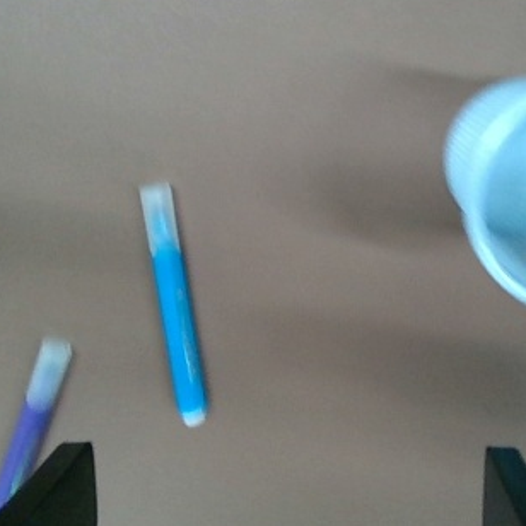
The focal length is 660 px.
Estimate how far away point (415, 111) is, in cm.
33.1
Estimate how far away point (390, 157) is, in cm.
33.7
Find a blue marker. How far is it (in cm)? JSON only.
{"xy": [171, 280], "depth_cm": 34.7}
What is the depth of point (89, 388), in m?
0.373
